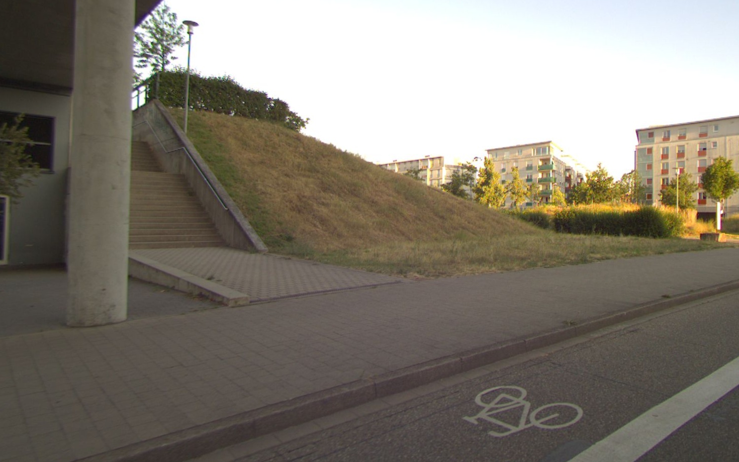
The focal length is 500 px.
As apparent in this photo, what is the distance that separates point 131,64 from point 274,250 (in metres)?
7.95

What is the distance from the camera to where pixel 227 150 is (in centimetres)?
1917

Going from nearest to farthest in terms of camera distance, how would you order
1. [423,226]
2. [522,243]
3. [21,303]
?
1. [21,303]
2. [522,243]
3. [423,226]

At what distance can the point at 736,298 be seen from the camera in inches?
321

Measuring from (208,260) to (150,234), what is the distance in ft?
12.5

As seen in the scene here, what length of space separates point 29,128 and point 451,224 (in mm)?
15581

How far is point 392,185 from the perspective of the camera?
915 inches

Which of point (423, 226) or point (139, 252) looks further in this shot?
point (423, 226)

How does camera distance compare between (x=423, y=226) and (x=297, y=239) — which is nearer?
(x=297, y=239)

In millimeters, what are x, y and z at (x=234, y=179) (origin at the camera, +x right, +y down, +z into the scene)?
(-4568, -1700, 17134)

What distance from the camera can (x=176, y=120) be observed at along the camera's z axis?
2032 centimetres

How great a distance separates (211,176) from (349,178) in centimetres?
697

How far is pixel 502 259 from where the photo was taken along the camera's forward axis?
12307mm

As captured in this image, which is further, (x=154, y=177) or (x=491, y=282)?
(x=154, y=177)

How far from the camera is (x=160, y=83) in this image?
2159 centimetres

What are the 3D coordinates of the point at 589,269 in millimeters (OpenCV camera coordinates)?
(4822, 802, 10712)

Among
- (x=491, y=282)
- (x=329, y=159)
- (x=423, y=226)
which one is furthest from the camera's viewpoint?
(x=329, y=159)

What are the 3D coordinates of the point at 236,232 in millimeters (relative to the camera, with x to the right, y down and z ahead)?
(-3792, 12, 14532)

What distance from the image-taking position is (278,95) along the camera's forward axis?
25.1 metres

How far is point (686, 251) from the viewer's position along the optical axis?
1561 centimetres

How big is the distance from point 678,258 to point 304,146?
52.6 ft

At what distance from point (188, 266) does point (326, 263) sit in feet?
9.19

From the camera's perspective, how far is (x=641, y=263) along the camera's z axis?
11.9 m
